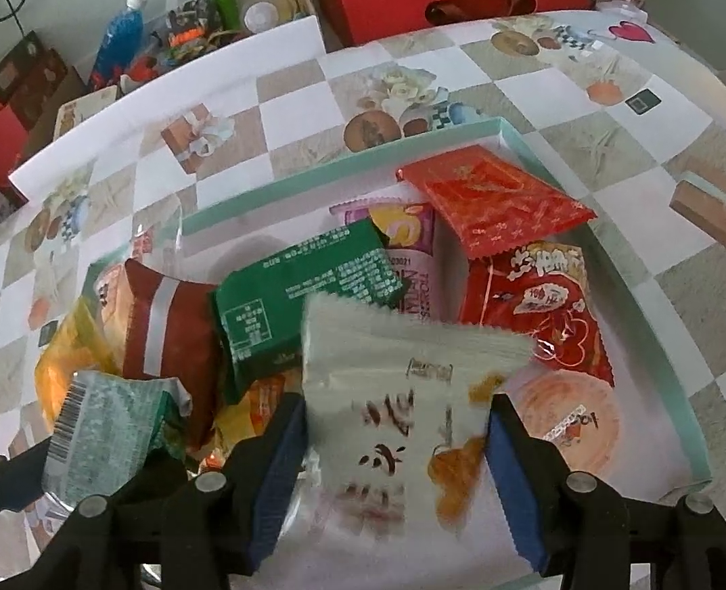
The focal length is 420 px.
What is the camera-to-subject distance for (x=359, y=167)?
240 mm

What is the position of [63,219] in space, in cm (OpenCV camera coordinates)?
(-28.5, -7.0, 31.6)

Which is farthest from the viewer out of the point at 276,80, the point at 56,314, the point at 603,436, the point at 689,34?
the point at 689,34

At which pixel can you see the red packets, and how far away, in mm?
(490, 201), 177 mm

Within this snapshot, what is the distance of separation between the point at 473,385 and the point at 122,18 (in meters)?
0.663

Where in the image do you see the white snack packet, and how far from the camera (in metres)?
(402,424), 0.108 metres

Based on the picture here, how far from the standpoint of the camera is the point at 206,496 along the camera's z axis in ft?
0.240

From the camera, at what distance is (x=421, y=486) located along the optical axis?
101 millimetres

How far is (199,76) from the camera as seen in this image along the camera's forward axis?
0.357m

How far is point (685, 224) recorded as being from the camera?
0.192 meters

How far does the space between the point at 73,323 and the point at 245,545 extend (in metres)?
0.176

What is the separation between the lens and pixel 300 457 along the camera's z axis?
4.14 inches

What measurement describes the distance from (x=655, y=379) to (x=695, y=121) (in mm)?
195

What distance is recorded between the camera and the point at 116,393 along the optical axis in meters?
0.133

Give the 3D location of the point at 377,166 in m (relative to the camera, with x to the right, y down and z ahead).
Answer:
(0.008, -0.077, 0.242)

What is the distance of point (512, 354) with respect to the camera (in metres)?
0.110

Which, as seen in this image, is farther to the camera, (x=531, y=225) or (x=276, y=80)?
(x=276, y=80)

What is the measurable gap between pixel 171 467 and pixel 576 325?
0.158m
